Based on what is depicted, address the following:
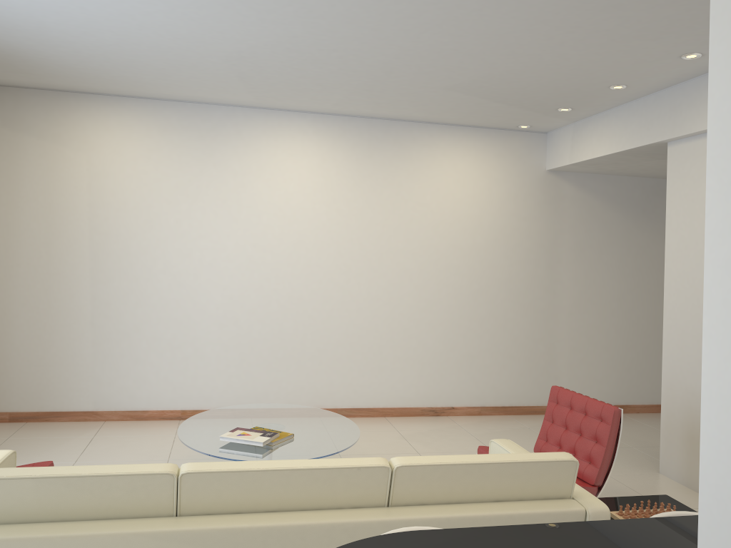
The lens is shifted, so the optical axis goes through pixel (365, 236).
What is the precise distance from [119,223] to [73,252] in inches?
19.9

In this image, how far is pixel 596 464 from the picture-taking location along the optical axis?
3968 mm

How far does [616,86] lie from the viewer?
5229 mm

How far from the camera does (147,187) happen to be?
20.6ft

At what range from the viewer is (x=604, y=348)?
7.30m

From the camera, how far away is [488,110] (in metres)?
6.26

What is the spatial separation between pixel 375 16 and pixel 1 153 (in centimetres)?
413

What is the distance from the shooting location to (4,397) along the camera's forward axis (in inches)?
235

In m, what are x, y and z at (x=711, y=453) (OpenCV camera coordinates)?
(0.23, 0.14, 0.41)

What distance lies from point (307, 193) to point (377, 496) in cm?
449

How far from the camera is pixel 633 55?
14.6 feet

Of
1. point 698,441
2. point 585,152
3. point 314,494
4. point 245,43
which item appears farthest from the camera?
point 585,152

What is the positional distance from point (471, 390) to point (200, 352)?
2.94 m

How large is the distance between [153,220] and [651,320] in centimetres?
571

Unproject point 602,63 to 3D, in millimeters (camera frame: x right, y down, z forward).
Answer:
(1758, -1280, 4679)

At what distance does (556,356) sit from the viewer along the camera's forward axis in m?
7.17

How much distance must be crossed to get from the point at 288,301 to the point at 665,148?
3.87m

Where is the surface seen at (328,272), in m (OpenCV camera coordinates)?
(-0.39, 0.38, 6.64)

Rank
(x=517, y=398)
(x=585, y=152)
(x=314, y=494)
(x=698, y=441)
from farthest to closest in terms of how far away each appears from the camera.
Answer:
(x=517, y=398) → (x=585, y=152) → (x=698, y=441) → (x=314, y=494)

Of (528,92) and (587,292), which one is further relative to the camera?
(587,292)

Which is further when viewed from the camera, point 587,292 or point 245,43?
point 587,292

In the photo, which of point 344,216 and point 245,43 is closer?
point 245,43

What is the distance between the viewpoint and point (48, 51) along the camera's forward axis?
4920 millimetres
